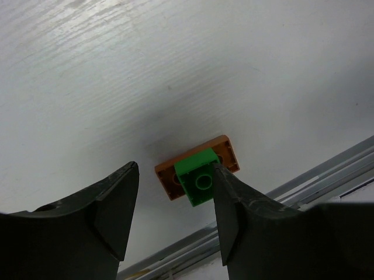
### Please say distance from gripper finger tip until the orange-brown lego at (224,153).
5.7 centimeters.

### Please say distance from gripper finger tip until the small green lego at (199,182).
3.2 centimeters.

